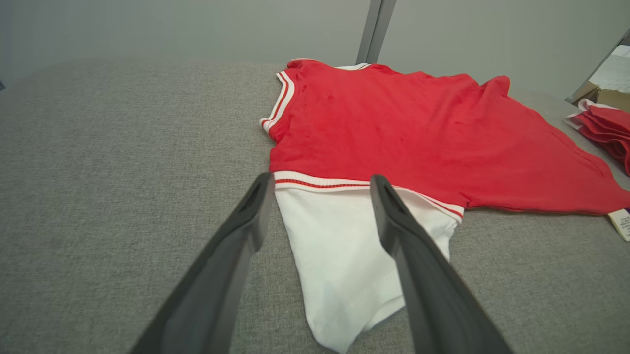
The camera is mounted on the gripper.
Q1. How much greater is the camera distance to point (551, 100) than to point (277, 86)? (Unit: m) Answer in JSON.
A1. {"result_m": 0.134}

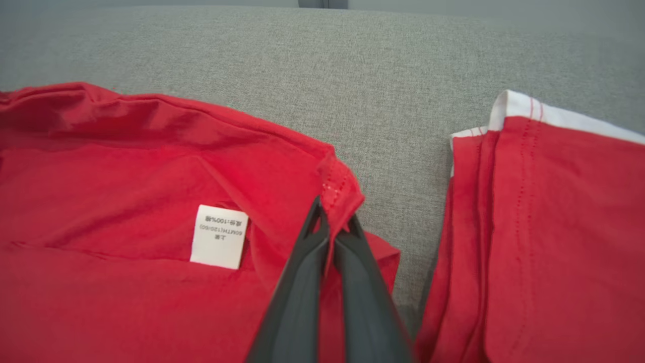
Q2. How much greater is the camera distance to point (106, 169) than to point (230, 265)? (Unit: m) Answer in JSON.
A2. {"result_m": 0.031}

